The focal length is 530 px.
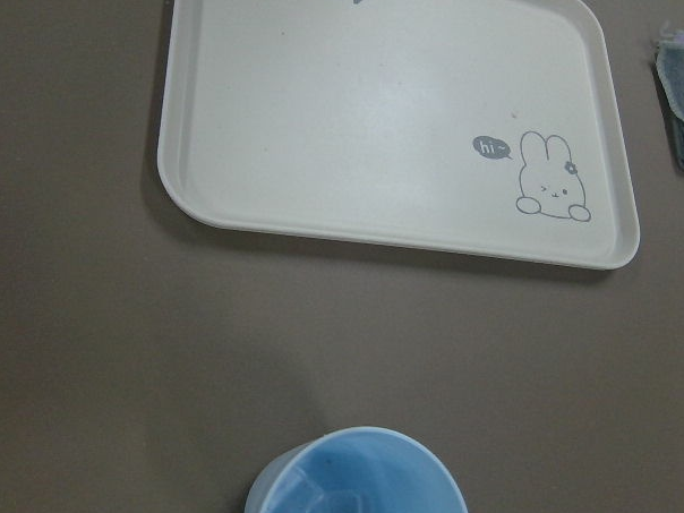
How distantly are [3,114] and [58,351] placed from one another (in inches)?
4.65

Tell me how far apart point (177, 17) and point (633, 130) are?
331 millimetres

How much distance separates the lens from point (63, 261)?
242 mm

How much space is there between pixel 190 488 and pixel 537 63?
0.354 metres

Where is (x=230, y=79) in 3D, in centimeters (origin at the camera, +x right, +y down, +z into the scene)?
(-6.3, -9.9, 29.7)

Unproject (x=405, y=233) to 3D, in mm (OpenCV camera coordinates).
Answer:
(37, -13, 305)

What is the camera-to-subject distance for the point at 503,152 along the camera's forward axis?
34.8cm

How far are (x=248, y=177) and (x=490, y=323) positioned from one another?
161mm

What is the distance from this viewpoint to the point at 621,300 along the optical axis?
345 mm

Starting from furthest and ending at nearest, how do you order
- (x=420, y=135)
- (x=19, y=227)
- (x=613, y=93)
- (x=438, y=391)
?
1. (x=613, y=93)
2. (x=420, y=135)
3. (x=438, y=391)
4. (x=19, y=227)

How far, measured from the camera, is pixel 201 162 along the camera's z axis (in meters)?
0.277

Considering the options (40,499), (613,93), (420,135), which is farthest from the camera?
(613,93)

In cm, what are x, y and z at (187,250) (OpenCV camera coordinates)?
(-7.7, -0.3, 26.2)

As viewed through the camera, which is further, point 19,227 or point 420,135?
point 420,135

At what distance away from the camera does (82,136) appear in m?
0.262

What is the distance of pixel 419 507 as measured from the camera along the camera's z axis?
20.4 centimetres

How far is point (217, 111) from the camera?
289 mm

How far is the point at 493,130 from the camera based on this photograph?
1.149 ft

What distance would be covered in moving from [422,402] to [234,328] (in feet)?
0.349

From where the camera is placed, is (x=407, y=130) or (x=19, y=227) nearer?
(x=19, y=227)

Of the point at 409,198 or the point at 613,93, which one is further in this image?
the point at 613,93

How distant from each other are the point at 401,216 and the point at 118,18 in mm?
189

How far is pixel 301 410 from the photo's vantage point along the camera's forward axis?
10.11 inches
